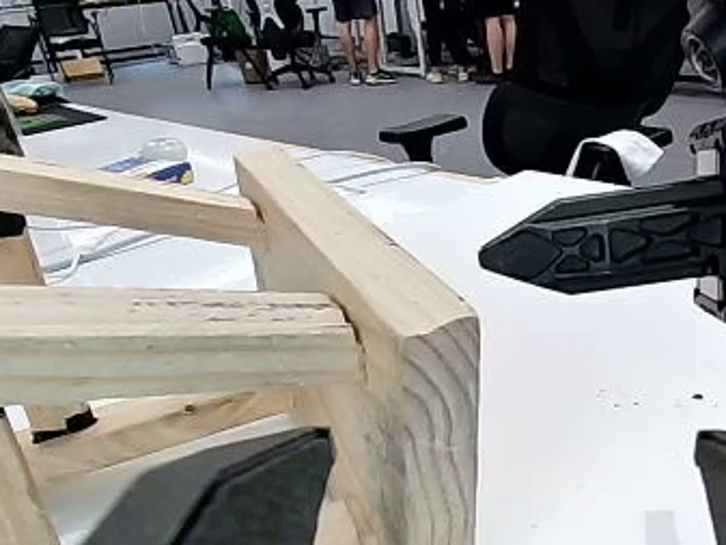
The photo places pixel column 257, row 367 at a depth of 18.3cm.
The real-world distance between pixel column 7, row 500 and pixel column 352, row 229 is approximately 13.5cm.
In this image, the depth of pixel column 352, row 229 is roughly 24.7cm.
Of pixel column 149, row 378 and pixel column 294, row 485, the one nearer the lens is pixel column 294, row 485.
Pixel column 244, row 496 lies at roughly 7.3cm from the camera.
Looking through the camera, pixel column 7, row 500 is about 20.7cm away.
The distance from the camera to pixel column 718, row 33 is 21.4cm.
